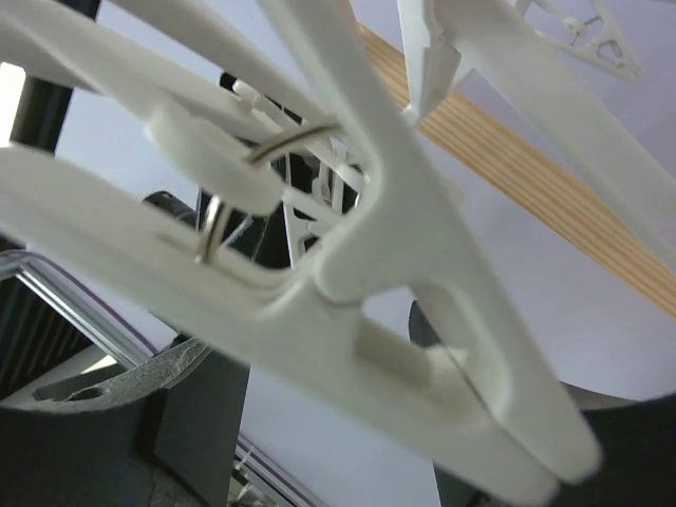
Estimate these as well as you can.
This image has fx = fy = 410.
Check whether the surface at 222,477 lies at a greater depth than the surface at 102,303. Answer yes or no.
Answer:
No.
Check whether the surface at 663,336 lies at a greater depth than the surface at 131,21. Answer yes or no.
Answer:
No.
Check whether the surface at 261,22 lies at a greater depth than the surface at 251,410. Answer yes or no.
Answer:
No.
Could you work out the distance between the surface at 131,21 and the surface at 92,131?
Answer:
7.0 in.
